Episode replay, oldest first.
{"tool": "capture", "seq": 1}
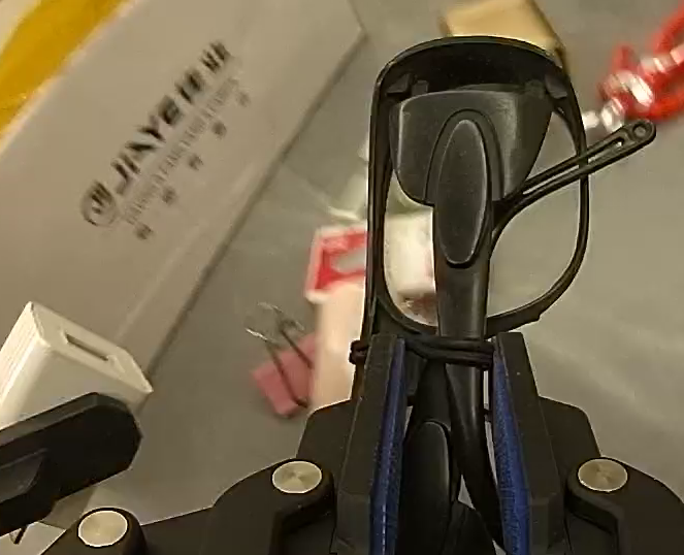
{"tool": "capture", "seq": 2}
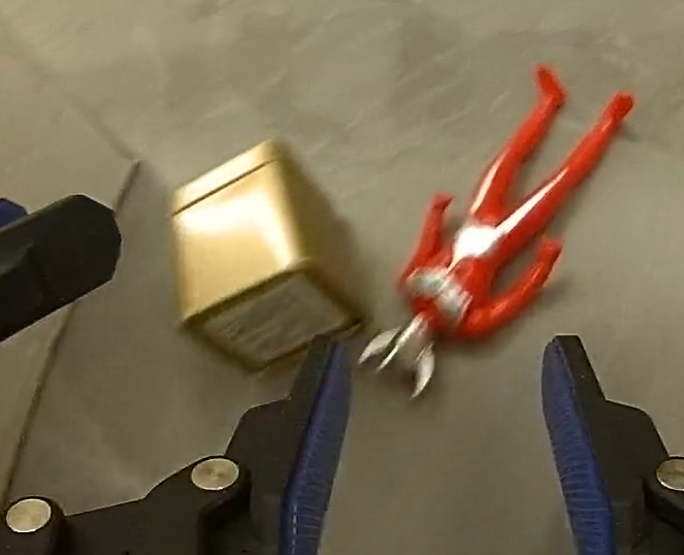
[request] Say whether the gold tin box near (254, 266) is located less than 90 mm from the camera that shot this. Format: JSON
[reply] {"answer": false}
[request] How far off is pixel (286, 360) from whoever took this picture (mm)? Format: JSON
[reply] {"answer_mm": 216}
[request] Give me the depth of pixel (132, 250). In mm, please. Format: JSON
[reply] {"answer_mm": 279}
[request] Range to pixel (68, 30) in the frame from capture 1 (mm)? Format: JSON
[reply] {"answer_mm": 431}
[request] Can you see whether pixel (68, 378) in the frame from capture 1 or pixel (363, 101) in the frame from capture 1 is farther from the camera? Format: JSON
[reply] {"answer": "pixel (363, 101) in the frame from capture 1"}
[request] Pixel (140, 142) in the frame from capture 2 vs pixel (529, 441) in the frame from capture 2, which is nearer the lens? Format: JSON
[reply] {"answer": "pixel (529, 441) in the frame from capture 2"}
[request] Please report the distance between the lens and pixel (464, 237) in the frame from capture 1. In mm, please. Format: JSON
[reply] {"answer_mm": 125}
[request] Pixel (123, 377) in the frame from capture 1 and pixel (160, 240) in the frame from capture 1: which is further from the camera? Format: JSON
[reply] {"answer": "pixel (160, 240) in the frame from capture 1"}
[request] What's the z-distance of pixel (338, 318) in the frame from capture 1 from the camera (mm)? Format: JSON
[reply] {"answer_mm": 225}
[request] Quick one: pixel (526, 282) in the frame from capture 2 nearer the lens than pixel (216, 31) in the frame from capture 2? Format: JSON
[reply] {"answer": true}
